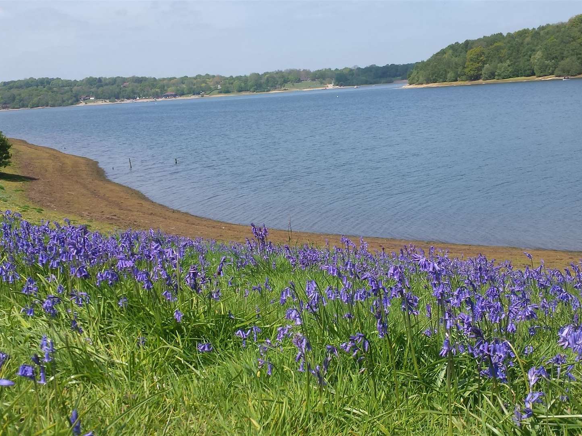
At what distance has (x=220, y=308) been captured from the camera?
18.5 feet

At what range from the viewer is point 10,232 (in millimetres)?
7437

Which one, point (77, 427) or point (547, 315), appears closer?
point (77, 427)

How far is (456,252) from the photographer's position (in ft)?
63.2

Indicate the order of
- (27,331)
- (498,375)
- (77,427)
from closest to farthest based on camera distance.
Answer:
(77,427) → (498,375) → (27,331)

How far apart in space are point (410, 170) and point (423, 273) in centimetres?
2806

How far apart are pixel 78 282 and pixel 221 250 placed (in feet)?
18.4

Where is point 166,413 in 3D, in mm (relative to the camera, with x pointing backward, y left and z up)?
(-3961, 832, -1309)

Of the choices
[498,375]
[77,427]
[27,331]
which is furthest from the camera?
[27,331]

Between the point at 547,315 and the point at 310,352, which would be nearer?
the point at 310,352

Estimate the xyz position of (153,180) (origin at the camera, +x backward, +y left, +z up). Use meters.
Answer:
(-39.21, 9.12, 2.51)

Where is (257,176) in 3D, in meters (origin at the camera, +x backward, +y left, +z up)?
(-38.22, 2.15, 2.68)

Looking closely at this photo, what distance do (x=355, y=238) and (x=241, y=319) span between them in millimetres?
16930

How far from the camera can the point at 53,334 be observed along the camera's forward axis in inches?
175

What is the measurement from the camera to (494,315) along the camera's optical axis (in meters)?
4.39

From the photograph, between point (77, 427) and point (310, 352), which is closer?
point (77, 427)

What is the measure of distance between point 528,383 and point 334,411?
1252 mm

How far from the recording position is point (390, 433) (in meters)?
3.80

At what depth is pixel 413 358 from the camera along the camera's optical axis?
422cm

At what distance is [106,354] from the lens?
474 cm

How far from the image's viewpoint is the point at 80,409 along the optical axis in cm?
370

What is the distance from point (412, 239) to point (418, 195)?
7164 mm

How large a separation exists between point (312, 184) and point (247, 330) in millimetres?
28567
